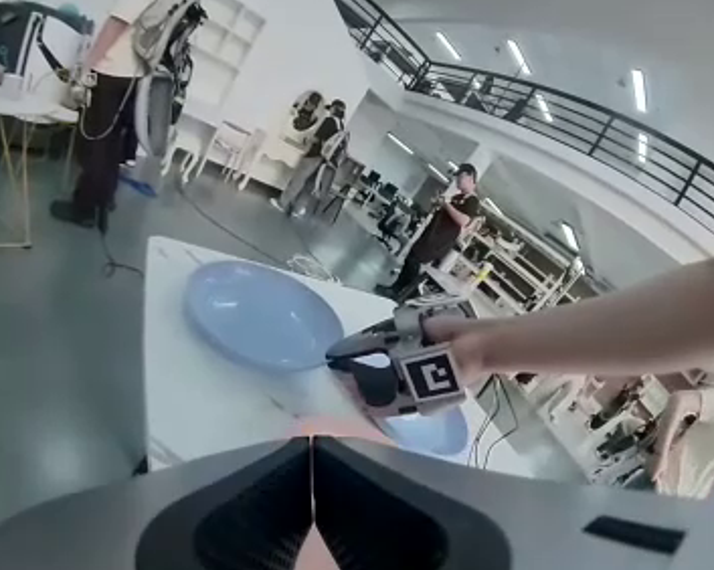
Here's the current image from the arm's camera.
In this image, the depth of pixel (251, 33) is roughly 107.8 in.
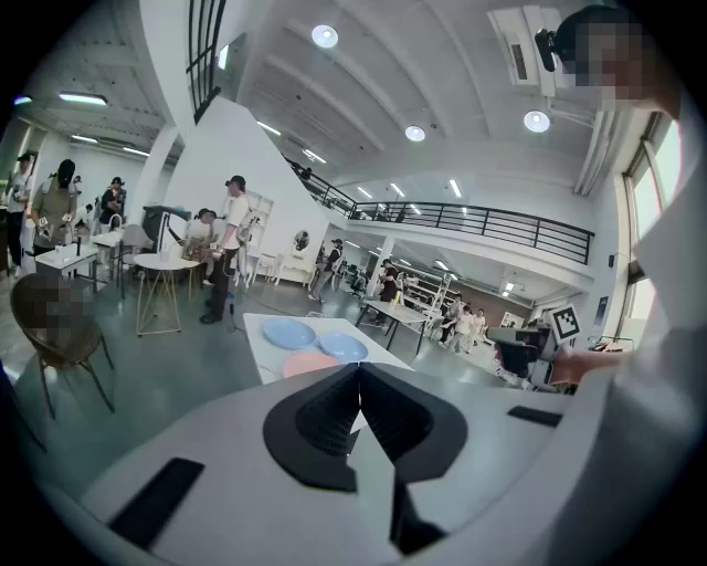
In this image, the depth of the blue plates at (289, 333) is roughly 30.1 in.
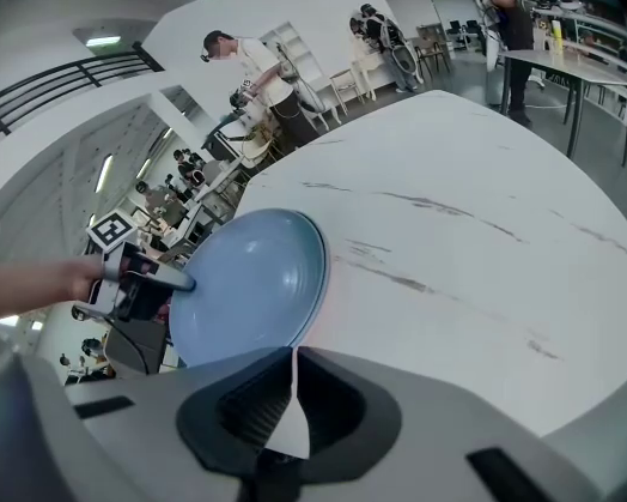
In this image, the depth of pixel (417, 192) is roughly 9.5 in.
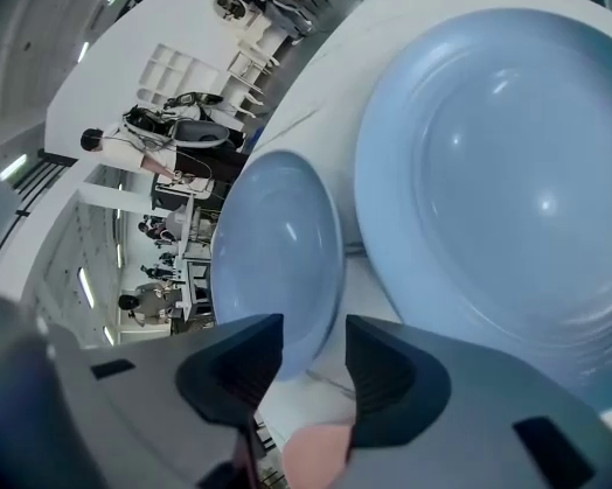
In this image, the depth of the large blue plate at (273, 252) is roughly 8.6 in.
